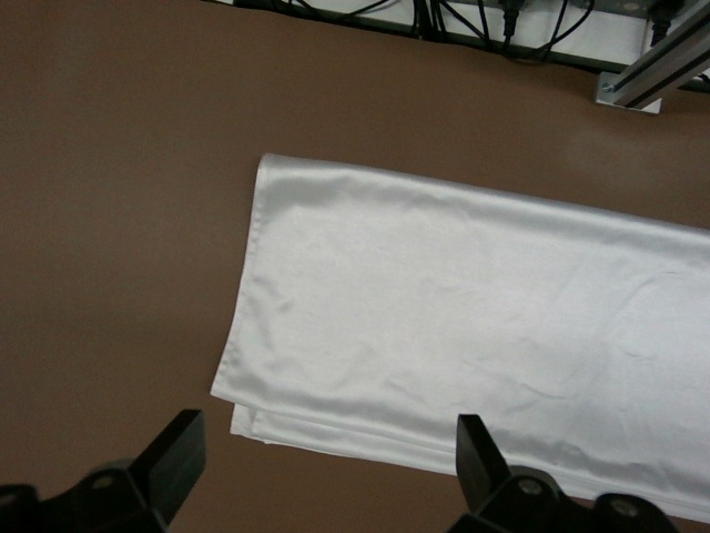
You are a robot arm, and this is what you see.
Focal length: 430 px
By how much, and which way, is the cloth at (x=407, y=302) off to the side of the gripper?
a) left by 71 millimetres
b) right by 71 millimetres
b) right by 71 millimetres
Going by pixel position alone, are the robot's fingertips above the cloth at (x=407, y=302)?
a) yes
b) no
b) no
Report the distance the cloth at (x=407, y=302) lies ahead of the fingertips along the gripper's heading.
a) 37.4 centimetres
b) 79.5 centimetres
a) 37.4 centimetres
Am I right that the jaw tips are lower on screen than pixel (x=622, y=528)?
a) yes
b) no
b) no
